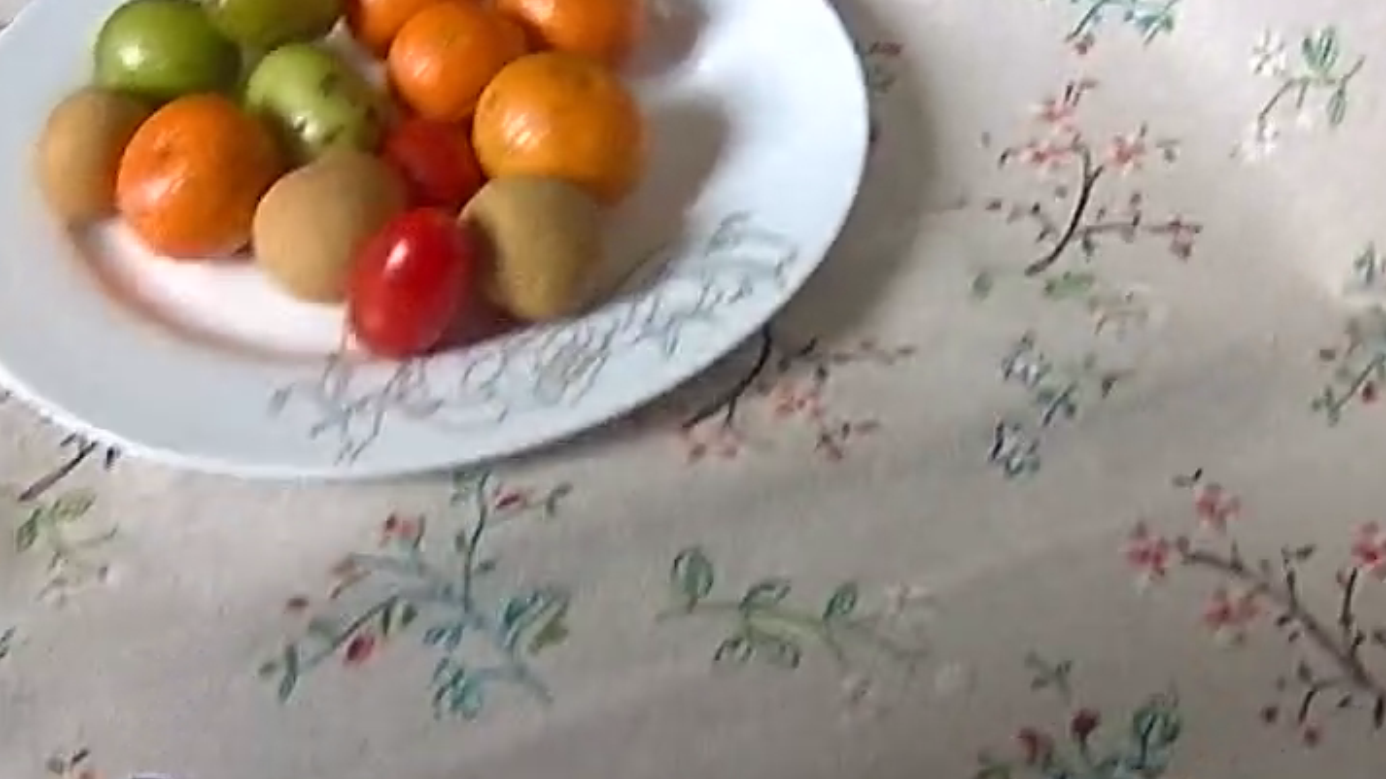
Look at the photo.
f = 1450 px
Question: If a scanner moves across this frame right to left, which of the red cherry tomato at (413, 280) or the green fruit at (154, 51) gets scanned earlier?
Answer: the red cherry tomato

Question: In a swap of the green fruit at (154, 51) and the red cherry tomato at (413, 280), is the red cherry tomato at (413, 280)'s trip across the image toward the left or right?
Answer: left

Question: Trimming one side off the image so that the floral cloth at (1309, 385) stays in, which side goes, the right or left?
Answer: left

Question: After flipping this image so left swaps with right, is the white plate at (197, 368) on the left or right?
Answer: right

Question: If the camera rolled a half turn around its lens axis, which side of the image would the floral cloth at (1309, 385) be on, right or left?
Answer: left

